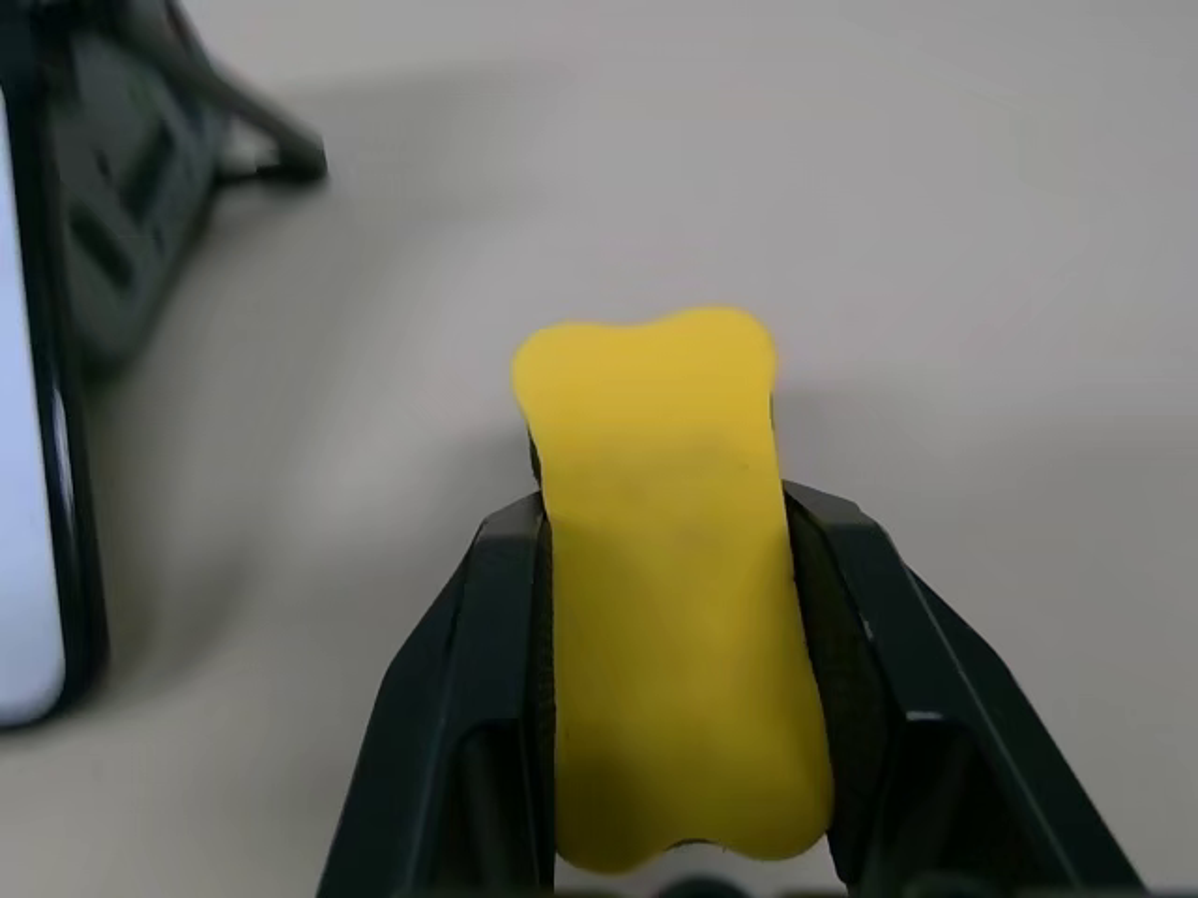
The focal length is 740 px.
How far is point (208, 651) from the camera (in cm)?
12.7
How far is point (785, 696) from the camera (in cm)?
7.8
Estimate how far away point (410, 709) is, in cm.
6.2
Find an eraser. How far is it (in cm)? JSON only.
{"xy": [678, 627], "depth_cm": 8.2}
